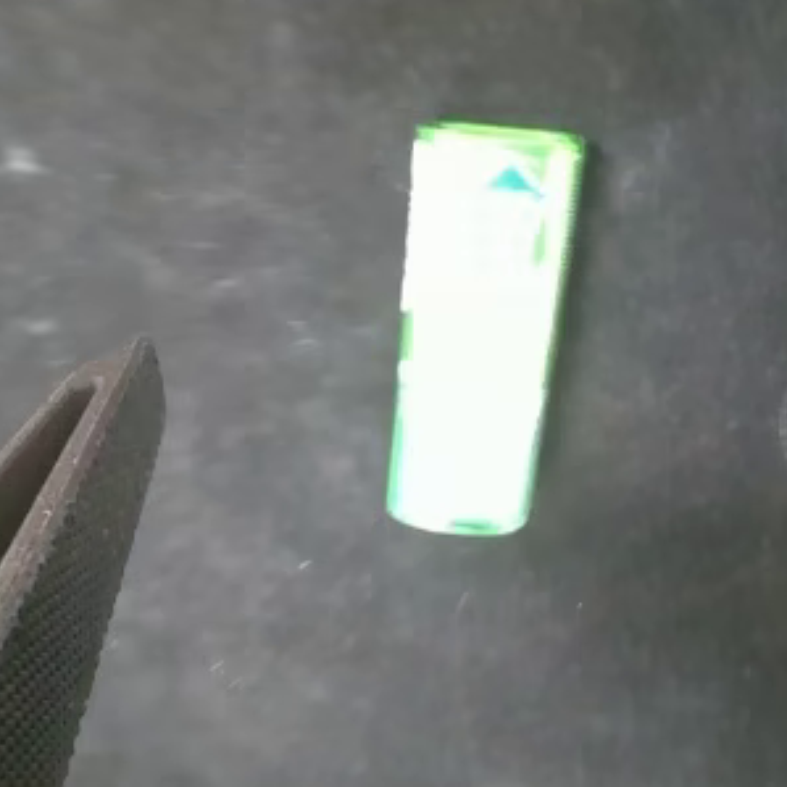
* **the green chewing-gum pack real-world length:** 3.2 inches
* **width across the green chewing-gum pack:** 1.1 inches
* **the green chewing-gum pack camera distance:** 5.9 inches
